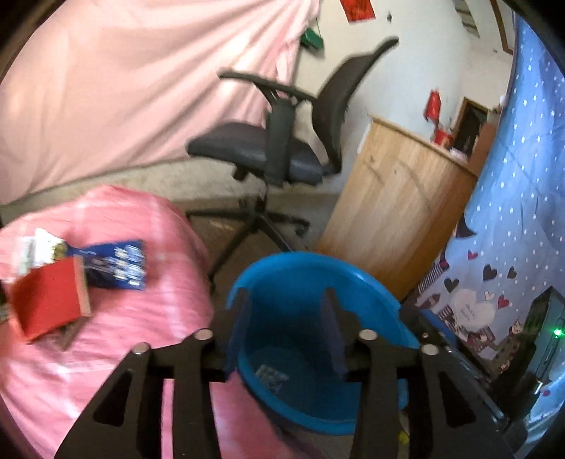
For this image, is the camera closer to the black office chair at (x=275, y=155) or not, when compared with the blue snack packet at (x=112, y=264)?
nope
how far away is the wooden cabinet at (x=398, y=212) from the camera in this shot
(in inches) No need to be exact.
about 22 in
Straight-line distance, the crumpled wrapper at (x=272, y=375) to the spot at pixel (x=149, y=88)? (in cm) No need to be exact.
about 111 cm
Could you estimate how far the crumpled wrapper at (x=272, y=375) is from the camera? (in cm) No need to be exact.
about 37 cm
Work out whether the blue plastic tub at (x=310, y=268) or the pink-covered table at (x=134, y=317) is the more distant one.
the blue plastic tub
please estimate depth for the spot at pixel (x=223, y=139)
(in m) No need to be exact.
about 0.57 m
